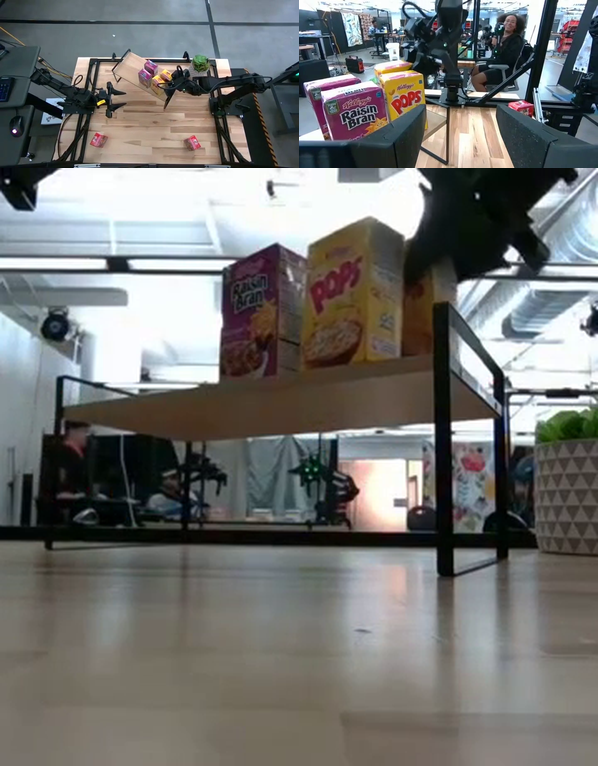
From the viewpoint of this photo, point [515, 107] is 0.487 meters away.
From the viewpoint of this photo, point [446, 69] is 0.324 meters away.
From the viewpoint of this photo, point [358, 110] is 0.212 meters away.
